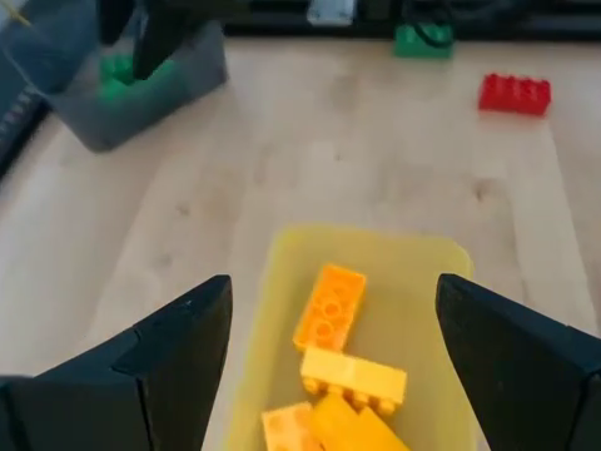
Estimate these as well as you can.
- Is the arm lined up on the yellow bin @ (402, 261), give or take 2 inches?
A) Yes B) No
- B
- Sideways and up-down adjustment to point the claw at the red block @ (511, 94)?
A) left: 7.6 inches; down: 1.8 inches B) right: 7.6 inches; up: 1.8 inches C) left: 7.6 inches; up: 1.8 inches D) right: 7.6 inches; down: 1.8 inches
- B
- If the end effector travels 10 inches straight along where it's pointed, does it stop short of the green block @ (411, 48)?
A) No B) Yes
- B
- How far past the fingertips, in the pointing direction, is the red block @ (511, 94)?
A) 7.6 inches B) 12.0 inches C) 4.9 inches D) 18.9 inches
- B
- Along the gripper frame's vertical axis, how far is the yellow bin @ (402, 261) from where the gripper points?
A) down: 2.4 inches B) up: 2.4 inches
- A
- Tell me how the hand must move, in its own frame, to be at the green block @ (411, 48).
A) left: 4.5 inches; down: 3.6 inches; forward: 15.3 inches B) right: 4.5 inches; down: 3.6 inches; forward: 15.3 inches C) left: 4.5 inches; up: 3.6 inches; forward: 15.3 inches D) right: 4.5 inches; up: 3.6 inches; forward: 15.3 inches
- D
